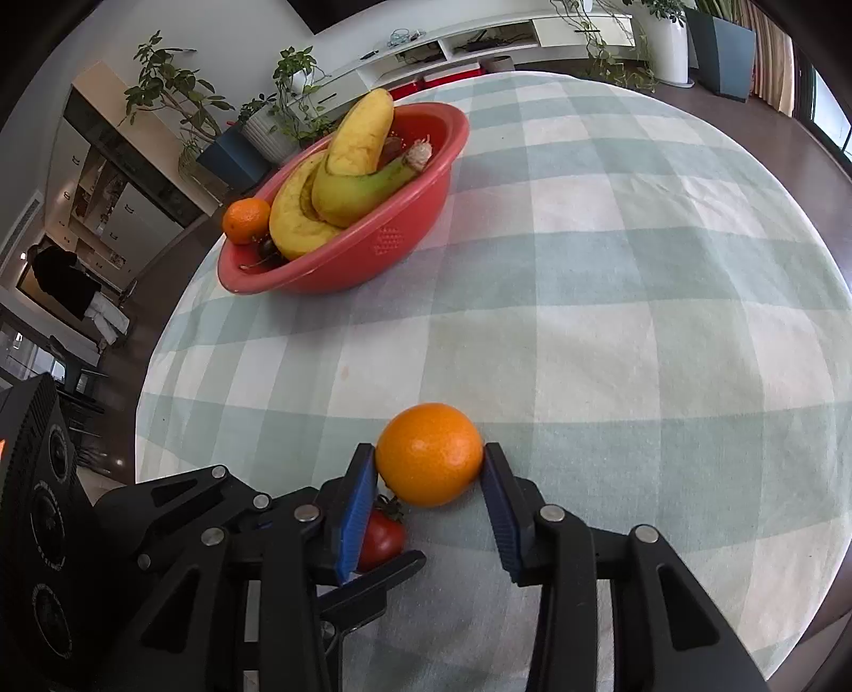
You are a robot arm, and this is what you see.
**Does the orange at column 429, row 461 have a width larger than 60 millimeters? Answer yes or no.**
No

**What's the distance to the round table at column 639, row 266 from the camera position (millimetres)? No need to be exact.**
126 millimeters

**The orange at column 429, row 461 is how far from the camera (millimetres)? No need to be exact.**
101 millimeters

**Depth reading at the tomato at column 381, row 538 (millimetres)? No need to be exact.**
108 millimeters

